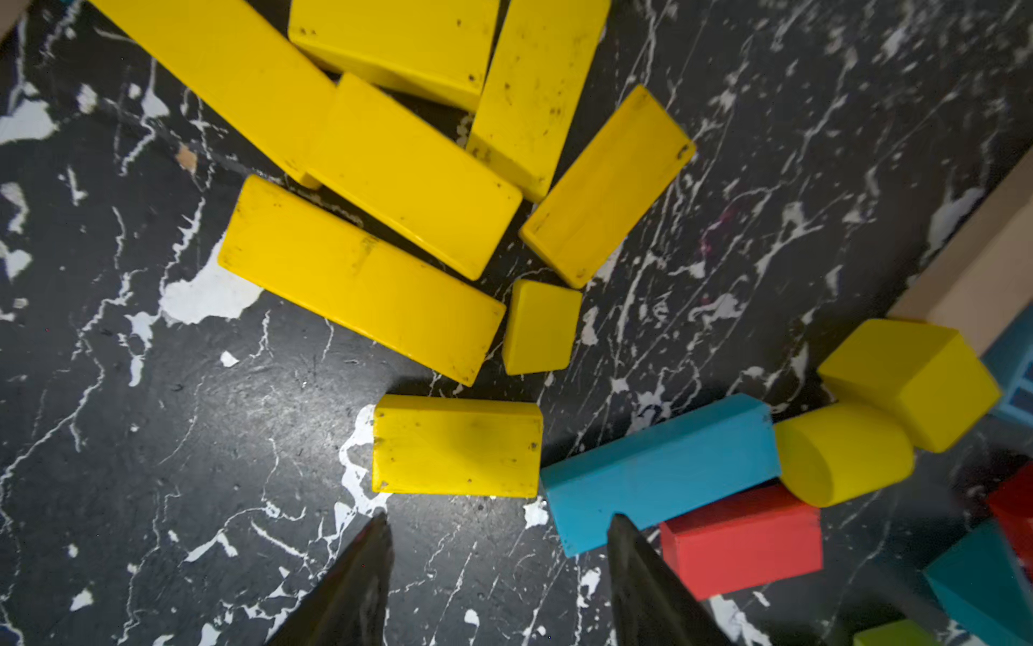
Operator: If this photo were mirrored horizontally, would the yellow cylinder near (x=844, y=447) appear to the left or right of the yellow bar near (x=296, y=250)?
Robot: left
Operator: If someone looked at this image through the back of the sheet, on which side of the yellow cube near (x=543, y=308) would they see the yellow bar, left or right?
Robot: right
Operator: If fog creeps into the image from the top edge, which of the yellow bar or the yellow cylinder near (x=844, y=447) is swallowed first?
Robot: the yellow bar
